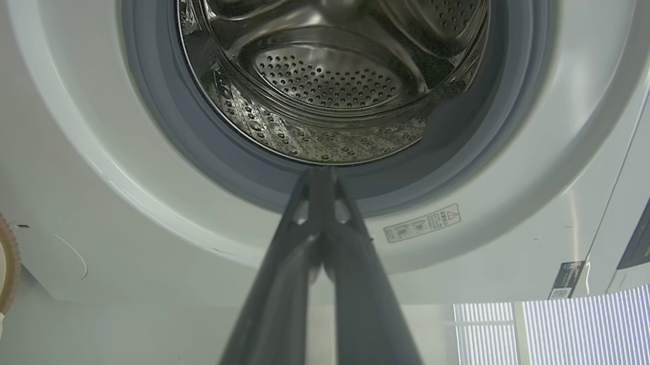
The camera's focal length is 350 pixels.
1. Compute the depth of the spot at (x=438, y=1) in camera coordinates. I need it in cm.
58.6 cm
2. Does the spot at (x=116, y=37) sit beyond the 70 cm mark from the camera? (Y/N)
N
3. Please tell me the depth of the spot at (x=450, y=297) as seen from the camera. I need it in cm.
43.0 cm
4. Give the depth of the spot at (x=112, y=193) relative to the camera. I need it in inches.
14.9 in
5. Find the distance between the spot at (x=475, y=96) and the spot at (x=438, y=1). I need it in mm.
359 mm
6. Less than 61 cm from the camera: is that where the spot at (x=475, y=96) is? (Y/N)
Y
